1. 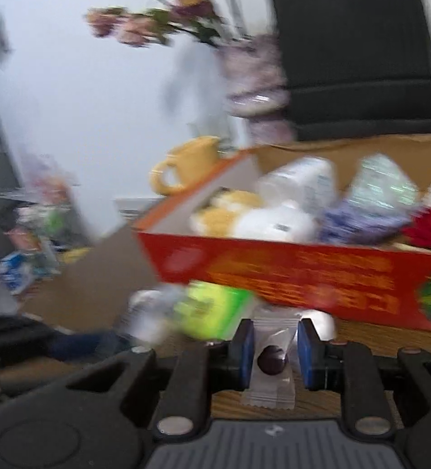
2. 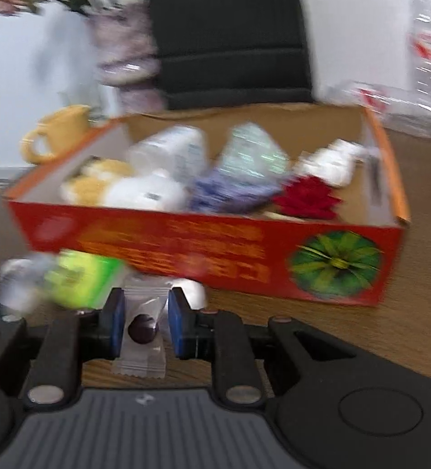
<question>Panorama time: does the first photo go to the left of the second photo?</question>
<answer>yes</answer>
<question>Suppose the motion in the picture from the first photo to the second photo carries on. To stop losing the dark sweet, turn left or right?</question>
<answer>left</answer>
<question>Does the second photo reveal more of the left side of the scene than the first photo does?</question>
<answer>no</answer>
